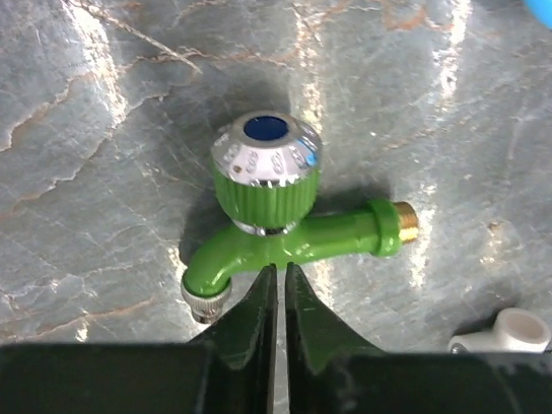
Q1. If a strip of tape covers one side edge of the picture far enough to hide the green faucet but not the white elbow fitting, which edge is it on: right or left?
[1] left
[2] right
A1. [1] left

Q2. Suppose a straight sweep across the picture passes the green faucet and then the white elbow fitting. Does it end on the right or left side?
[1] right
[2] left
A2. [1] right

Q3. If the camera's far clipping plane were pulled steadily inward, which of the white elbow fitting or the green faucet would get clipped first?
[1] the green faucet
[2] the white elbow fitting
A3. [2] the white elbow fitting

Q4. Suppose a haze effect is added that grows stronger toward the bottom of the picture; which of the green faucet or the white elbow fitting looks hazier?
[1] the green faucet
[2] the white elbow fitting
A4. [2] the white elbow fitting

